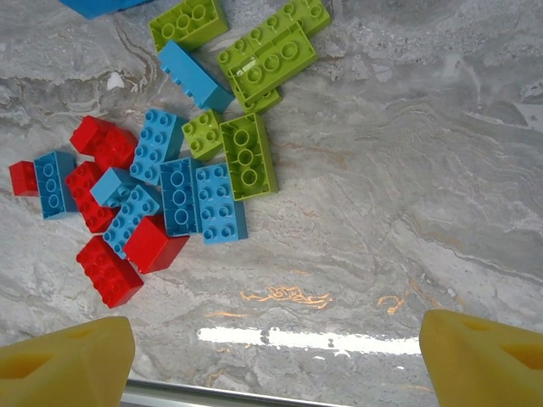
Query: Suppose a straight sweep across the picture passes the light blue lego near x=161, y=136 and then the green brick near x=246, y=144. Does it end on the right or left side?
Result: right
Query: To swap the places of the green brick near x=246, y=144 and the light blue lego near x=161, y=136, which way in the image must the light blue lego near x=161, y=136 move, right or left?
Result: right
